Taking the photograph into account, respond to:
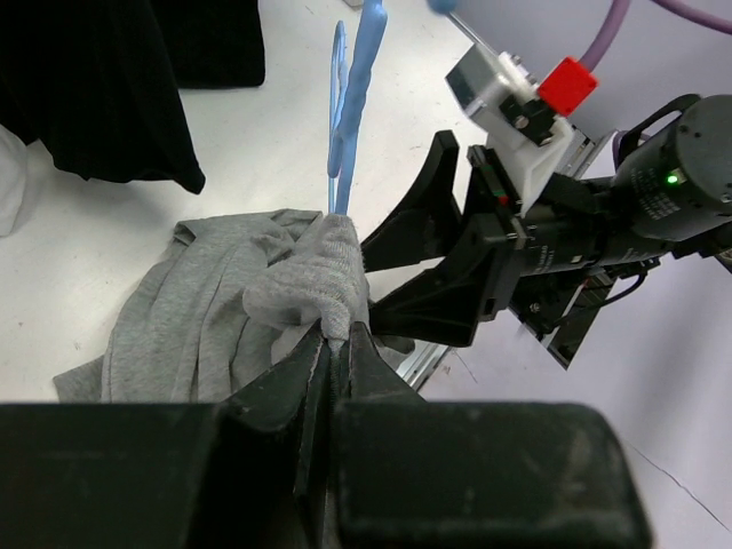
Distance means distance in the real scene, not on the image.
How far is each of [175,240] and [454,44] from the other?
497 millimetres

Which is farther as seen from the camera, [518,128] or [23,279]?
[23,279]

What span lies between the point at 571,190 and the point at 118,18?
0.28 metres

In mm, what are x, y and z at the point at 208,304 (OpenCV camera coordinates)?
(-115, 20, 347)

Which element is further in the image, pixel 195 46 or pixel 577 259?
pixel 195 46

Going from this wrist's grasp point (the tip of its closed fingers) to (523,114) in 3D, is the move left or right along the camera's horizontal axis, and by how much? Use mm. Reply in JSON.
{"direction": "right", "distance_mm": 81}

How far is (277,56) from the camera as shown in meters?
0.53

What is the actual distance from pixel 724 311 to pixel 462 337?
58.6cm

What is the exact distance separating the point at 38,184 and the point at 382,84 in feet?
1.31

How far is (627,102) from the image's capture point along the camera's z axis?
657 millimetres

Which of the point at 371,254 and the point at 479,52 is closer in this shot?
the point at 479,52

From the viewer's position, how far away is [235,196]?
1.498 feet

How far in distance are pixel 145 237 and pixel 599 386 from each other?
0.53m

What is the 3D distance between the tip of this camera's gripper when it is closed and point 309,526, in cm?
7.3

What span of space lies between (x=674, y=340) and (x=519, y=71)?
0.56 m

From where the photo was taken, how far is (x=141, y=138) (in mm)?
321

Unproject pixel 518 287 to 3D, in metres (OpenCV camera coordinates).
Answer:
(0.189, 0.010, 0.526)

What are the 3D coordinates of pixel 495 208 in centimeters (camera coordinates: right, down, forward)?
(7.3, -3.7, 23.8)

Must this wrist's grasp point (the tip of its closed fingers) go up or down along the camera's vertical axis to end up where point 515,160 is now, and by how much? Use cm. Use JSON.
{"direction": "up", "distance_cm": 7.7}

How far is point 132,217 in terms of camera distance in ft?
1.36

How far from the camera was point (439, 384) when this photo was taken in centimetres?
45.7

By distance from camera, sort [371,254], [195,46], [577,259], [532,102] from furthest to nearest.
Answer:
[195,46], [371,254], [577,259], [532,102]

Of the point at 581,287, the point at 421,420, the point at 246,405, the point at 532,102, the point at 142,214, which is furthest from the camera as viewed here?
the point at 581,287

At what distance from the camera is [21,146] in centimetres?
35.7

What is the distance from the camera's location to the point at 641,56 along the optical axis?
0.61 m

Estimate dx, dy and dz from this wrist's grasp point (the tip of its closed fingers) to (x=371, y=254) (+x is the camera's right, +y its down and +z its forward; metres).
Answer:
(0.015, -0.034, 0.173)

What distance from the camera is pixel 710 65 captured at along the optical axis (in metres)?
0.57
